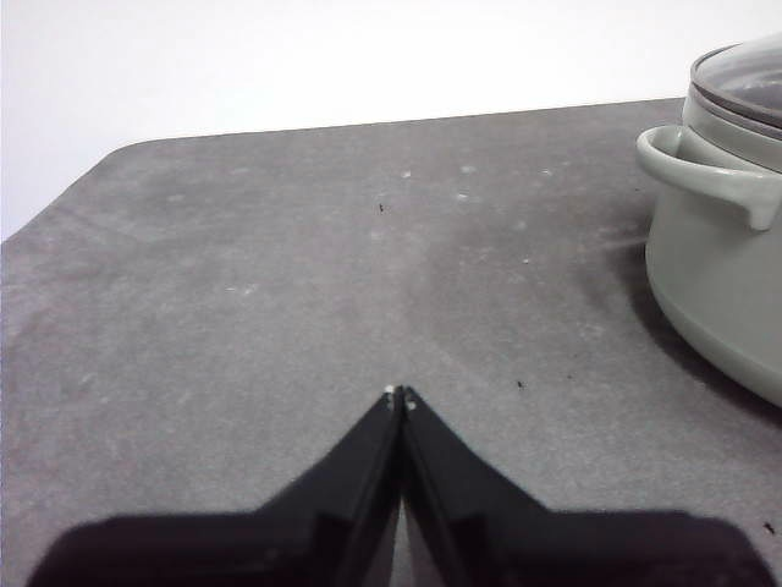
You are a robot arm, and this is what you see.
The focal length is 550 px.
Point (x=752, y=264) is 8 centimeters above the table.
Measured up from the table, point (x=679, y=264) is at 6 centimeters.
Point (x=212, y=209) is 0 centimeters above the table.
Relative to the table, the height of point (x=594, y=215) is 0 centimeters.
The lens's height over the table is 21 centimeters.
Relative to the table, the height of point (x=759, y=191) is 12 centimeters.
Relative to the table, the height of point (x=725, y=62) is 14 centimeters.
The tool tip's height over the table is 12 centimeters.
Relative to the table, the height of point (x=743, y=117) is 14 centimeters.
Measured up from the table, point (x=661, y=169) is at 12 centimeters.
